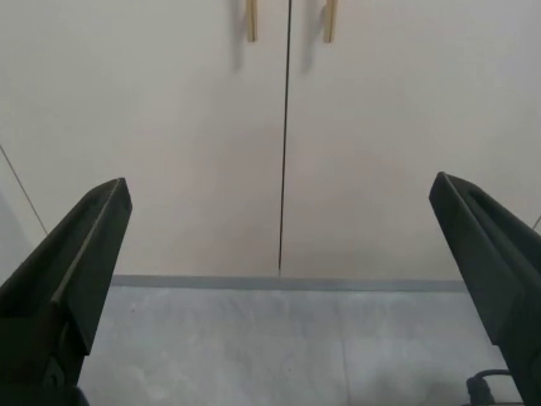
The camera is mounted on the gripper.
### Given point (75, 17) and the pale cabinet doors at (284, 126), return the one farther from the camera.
pale cabinet doors at (284, 126)

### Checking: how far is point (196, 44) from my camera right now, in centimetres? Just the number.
44.5

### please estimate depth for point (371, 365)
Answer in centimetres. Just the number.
73.7

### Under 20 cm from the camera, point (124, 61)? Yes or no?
No

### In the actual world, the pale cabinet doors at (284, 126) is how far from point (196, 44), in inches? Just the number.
5.7

